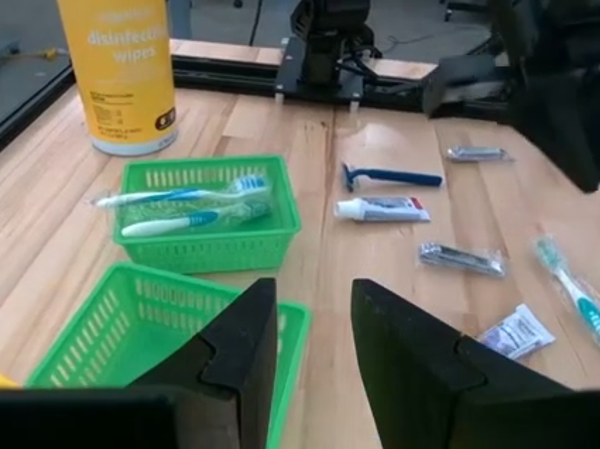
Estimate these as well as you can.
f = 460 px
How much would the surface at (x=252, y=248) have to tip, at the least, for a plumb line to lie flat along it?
7°
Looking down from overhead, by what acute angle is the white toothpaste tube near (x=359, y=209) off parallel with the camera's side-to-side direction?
9°
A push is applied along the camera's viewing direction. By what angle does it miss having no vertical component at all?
42°
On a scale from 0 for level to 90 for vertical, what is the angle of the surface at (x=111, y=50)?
89°
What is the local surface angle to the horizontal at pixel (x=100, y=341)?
79°
